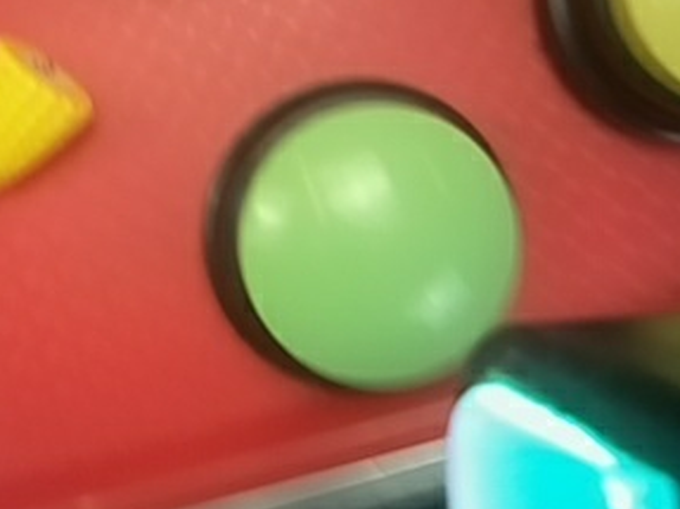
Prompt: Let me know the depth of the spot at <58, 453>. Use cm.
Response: 22.4 cm

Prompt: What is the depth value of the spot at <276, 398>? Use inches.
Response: 9.2 in

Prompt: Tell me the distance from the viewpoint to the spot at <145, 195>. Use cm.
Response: 22.3 cm

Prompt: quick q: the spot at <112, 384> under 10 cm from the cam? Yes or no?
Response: no

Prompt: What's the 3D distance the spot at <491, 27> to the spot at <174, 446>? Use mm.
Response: 154 mm

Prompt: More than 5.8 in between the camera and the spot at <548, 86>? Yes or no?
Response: yes

